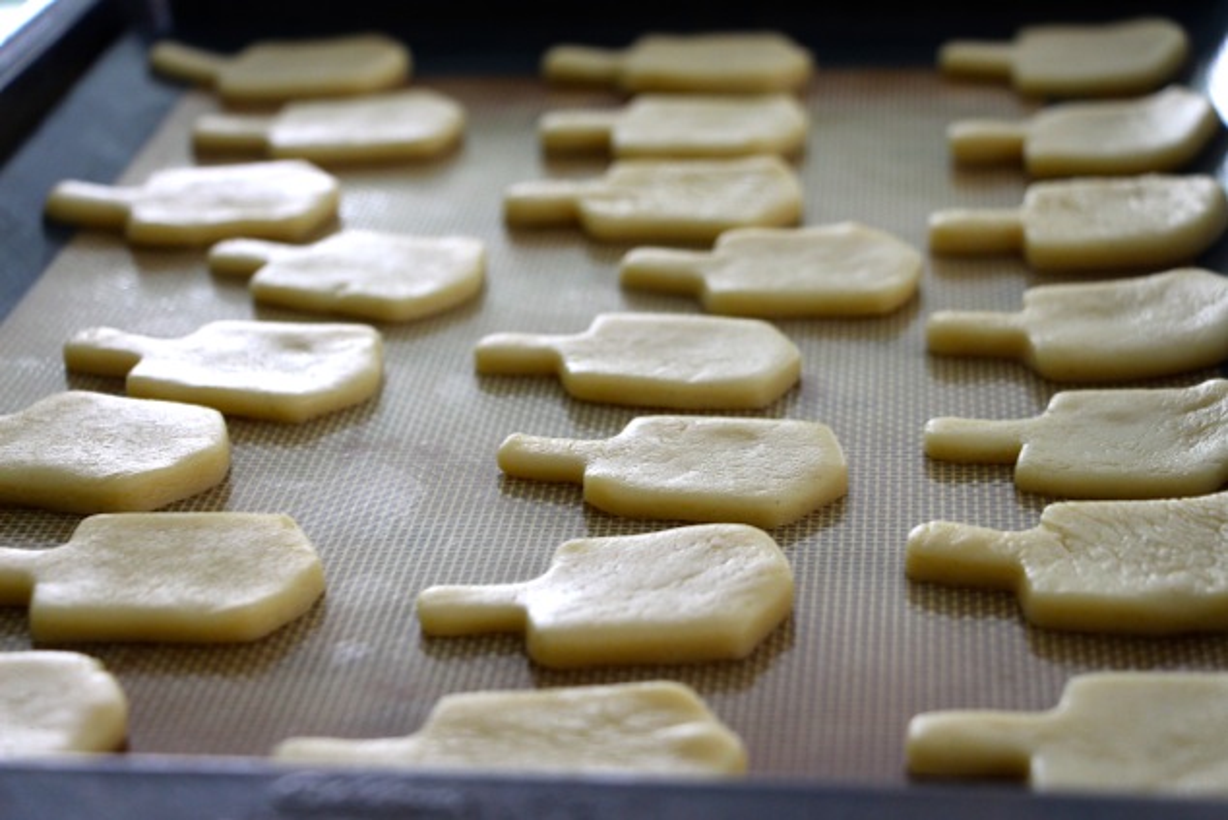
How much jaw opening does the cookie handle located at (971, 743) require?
About 12 millimetres across.

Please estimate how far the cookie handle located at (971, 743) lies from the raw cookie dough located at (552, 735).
They're about 74 millimetres apart.

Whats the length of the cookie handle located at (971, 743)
Looks like 23 millimetres.

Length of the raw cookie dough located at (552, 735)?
Roughly 82 millimetres at its longest.

